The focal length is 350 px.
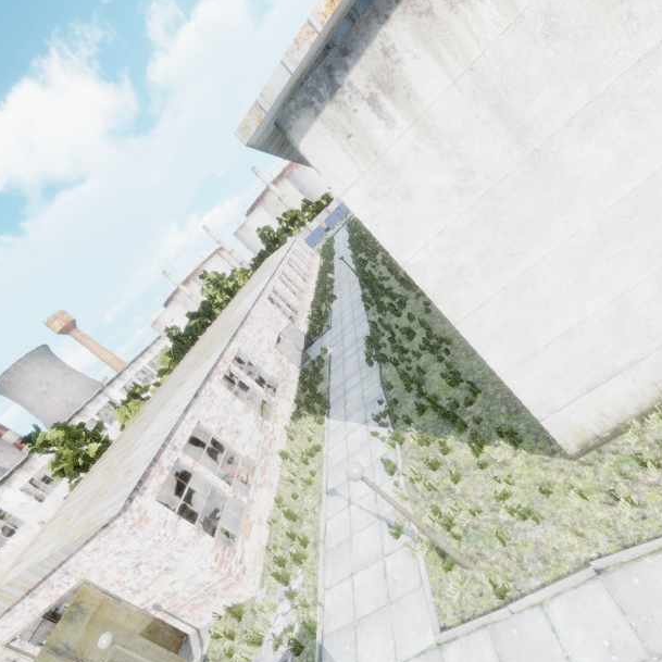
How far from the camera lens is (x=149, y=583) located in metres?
10.7

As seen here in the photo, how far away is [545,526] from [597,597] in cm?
122

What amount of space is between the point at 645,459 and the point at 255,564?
10.9 meters

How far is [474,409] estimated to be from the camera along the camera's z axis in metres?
9.68

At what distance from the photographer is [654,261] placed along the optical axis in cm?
529

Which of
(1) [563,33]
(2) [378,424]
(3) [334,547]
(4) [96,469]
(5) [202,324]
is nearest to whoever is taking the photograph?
(1) [563,33]

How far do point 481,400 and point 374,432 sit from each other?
3715 mm

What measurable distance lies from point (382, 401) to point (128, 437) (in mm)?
11432

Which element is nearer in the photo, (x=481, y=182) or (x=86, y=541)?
(x=481, y=182)

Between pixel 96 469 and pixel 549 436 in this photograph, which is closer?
pixel 549 436

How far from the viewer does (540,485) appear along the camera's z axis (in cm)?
672

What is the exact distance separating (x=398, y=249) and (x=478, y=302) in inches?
62.4

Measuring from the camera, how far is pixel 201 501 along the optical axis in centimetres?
1914

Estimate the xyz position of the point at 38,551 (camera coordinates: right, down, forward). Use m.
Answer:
(-9.13, 6.88, 10.76)

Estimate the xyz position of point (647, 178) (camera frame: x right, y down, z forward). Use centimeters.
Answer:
(434, -209, 483)

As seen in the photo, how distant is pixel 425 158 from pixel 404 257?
1365mm

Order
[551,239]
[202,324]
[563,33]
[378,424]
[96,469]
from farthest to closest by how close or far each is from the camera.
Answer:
[202,324] > [96,469] > [378,424] > [551,239] > [563,33]

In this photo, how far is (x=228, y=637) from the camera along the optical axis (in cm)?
1005

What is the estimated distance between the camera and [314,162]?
15.7ft

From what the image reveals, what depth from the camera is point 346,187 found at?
4.91m

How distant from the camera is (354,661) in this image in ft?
23.8

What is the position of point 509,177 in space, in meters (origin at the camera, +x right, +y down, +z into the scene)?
(2.47, -2.13, 4.84)

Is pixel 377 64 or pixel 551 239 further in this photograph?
pixel 551 239
